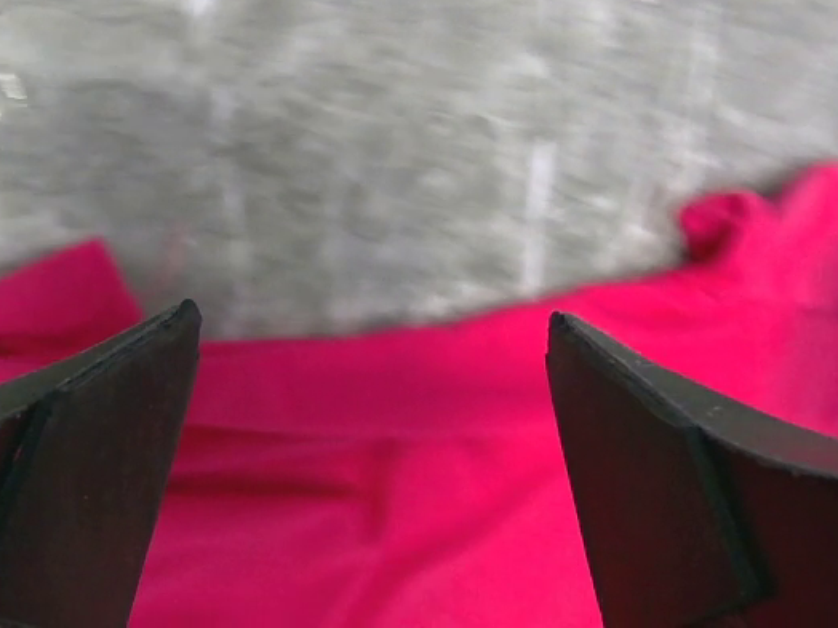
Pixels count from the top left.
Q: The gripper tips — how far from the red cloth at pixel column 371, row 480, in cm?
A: 10.7 cm.
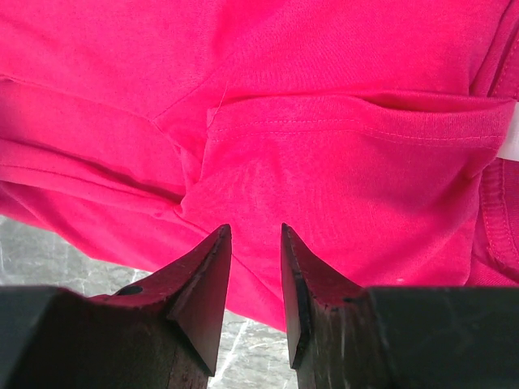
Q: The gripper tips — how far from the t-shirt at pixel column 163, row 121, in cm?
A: 10.0 cm.
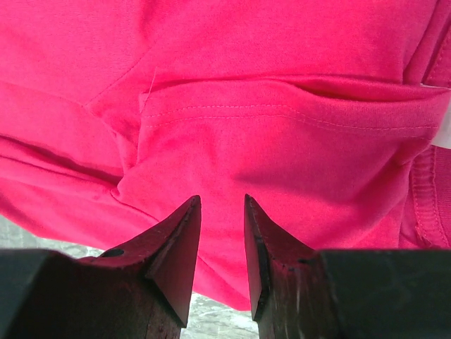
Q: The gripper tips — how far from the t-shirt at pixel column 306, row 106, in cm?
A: 6.6 cm.
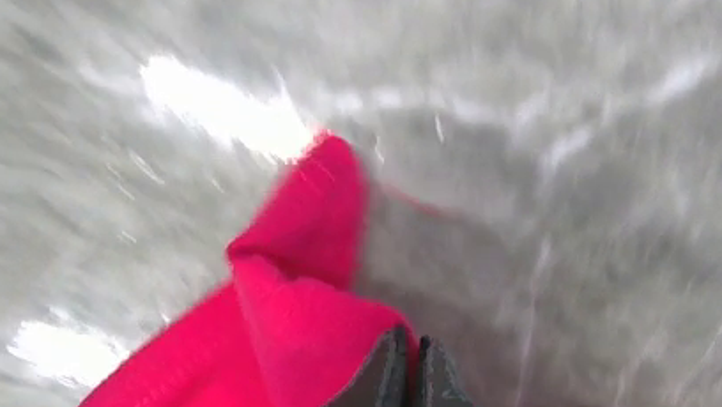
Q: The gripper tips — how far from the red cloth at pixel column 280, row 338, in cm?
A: 5.2 cm.
